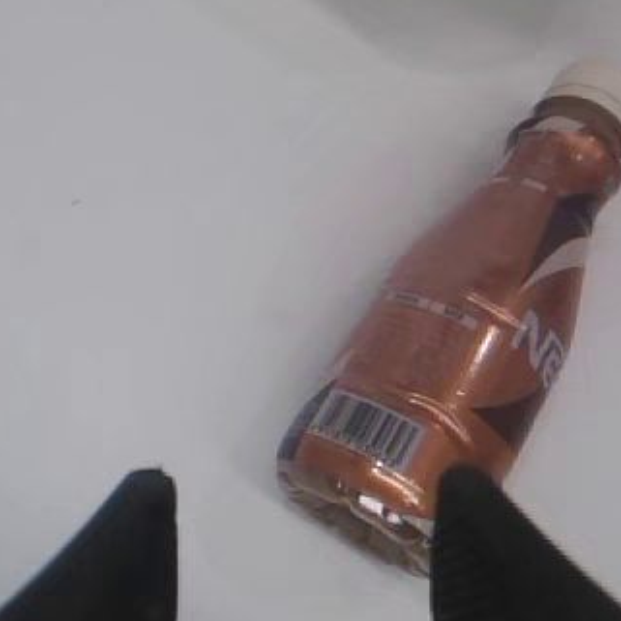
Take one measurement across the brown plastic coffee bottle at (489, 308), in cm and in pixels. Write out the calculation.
Physical size ≈ 5.2 cm
Endpoints: (405, 254), (565, 358)
Size in pixels = √((565 − 405)² + (358 − 254)²) = 191 px
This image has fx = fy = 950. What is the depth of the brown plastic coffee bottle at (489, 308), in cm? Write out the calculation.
Distance from the camera = focal length × physical size / size in pixels = 950 × 5.2 / 191 = 25.9 cm
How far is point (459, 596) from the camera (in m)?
0.104
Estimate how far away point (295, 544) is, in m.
0.280
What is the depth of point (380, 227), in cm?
31.8
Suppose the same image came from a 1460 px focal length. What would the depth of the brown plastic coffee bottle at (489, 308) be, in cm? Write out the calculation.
Distance from the camera = focal length × physical size / size in pixels = 1460 × 5.2 / 191 = 39.7 cm
